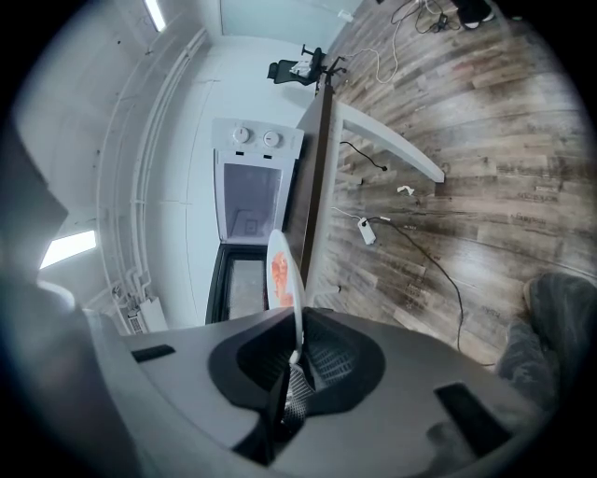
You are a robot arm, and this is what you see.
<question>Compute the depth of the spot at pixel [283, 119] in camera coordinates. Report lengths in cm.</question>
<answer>approximately 202.2 cm</answer>
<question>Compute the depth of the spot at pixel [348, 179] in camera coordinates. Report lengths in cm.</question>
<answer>approximately 110.9 cm</answer>
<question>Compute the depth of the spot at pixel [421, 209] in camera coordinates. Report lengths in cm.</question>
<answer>approximately 65.0 cm</answer>
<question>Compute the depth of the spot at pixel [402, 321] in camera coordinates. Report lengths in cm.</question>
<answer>approximately 69.2 cm</answer>
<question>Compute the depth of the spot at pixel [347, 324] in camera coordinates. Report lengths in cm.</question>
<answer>approximately 7.4 cm</answer>
